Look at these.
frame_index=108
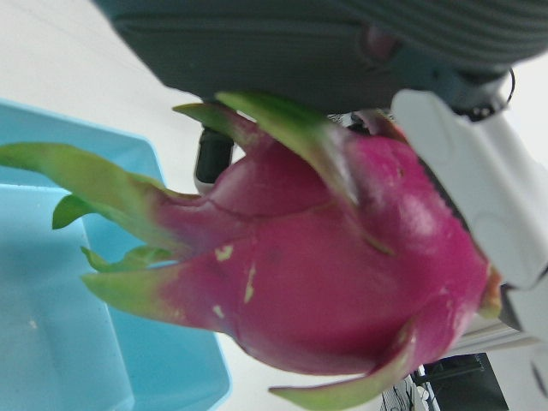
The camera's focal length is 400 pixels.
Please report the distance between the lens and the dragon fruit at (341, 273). Roughly 4.1 in.
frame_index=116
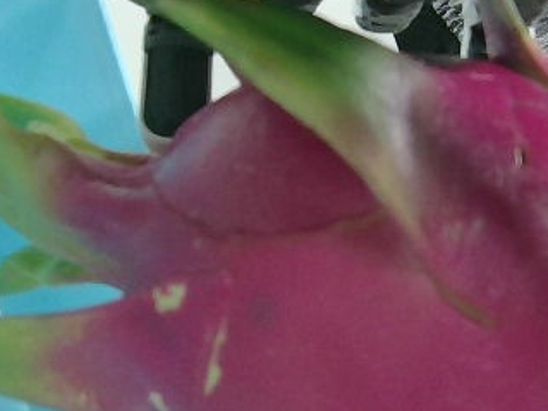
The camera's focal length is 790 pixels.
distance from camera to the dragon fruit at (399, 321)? Somewhere near 4.2 in.
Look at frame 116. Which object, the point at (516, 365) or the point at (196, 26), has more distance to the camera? That would be the point at (196, 26).
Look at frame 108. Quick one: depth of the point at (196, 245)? I'd estimate 5.3 in.
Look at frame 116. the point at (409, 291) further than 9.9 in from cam no
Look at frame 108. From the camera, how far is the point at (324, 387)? 4.6 in.
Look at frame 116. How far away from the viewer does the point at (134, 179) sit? The camera is 5.5 in from the point at (134, 179).
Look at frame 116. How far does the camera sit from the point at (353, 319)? Close to 4.2 in.
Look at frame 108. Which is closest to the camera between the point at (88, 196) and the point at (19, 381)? It looks like the point at (88, 196) is nearer.
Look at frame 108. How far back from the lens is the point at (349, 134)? 4.2 in.
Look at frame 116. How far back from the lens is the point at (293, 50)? Roughly 4.4 in.
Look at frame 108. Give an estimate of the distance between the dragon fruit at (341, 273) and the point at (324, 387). Approximately 1.5 in.
